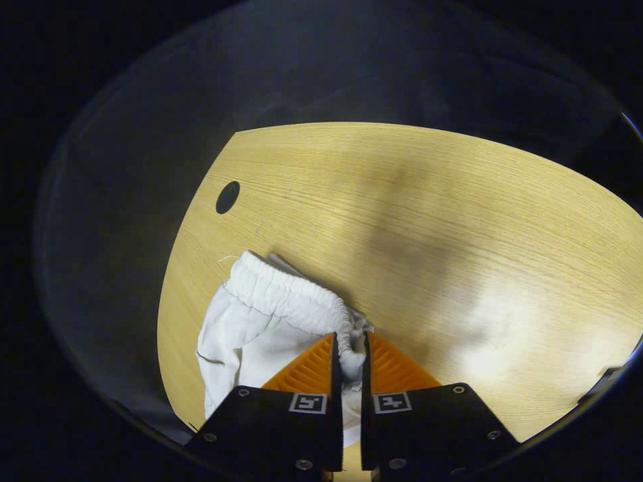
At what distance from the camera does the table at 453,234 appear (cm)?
14
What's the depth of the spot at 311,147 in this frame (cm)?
24
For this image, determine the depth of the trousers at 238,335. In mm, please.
171
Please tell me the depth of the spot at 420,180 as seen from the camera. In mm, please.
162
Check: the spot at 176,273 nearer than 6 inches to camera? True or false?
false
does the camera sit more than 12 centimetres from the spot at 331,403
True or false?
false
